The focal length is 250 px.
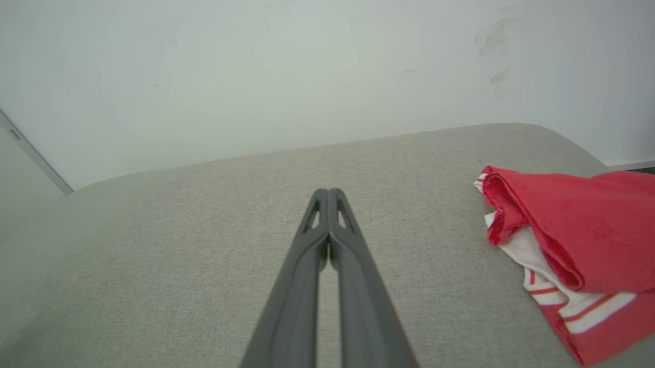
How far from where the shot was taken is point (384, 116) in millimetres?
658

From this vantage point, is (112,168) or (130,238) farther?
(112,168)

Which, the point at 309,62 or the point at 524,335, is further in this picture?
the point at 309,62

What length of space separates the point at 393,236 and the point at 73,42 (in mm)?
923

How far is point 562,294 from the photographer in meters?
0.190

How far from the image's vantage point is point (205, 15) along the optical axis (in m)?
0.561

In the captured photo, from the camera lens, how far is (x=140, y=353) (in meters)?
0.229

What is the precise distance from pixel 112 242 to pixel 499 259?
0.503m

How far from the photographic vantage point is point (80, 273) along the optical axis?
1.069 feet

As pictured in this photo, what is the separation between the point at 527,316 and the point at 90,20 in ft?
3.236

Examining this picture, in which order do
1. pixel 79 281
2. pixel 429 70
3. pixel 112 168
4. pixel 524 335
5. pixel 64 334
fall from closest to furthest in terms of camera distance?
pixel 524 335 → pixel 64 334 → pixel 79 281 → pixel 429 70 → pixel 112 168

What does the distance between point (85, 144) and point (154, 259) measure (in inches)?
31.74

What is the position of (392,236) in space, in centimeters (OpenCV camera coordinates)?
(7.2, 6.0, 27.4)

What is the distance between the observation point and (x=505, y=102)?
23.90 inches

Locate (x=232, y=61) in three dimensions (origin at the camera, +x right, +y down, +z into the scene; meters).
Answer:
(-0.234, -0.297, 0.613)

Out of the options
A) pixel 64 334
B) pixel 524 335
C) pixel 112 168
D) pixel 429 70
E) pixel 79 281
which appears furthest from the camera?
pixel 112 168

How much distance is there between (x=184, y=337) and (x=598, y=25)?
891 millimetres

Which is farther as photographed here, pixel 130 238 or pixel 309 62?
pixel 309 62

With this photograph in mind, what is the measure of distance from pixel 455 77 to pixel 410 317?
573mm

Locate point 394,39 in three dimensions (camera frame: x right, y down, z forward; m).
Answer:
(0.151, -0.320, 0.555)

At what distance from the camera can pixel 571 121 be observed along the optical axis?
61.0cm

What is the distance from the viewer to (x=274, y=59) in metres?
0.601

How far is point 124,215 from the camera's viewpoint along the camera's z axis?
1.395 feet
